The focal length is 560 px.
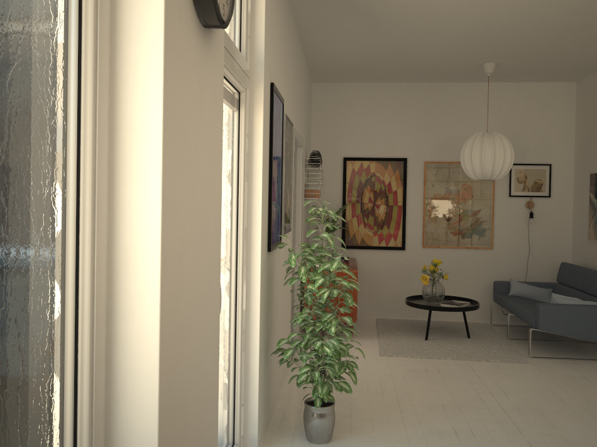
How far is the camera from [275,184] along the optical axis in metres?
3.47

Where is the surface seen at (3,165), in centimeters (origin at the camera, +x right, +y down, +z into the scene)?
(-55, -11, 103)

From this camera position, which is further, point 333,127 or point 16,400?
point 333,127

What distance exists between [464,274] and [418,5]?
3.67 meters

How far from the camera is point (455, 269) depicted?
684cm

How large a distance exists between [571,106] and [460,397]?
13.9ft

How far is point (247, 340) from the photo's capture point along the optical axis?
3083 millimetres

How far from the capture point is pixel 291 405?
387cm

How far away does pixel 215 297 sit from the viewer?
2012 millimetres

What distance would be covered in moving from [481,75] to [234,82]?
4493mm

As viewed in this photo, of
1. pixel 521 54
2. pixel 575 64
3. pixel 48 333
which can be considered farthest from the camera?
pixel 575 64

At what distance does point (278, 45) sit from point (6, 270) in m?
2.87

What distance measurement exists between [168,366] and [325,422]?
1968 mm

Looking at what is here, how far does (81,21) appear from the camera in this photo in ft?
4.29

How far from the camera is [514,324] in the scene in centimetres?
665

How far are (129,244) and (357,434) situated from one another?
2.46m

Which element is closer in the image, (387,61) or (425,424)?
(425,424)

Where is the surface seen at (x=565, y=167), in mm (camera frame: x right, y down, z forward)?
(3200, -674, 6684)

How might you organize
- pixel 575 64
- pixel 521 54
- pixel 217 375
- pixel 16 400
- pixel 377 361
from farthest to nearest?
pixel 575 64, pixel 521 54, pixel 377 361, pixel 217 375, pixel 16 400

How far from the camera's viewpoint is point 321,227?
19.9 feet

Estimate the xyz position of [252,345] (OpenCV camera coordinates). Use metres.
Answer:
(-0.25, 0.67, 3.08)

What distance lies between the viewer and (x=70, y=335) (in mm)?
1307

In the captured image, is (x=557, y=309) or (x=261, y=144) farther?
(x=557, y=309)
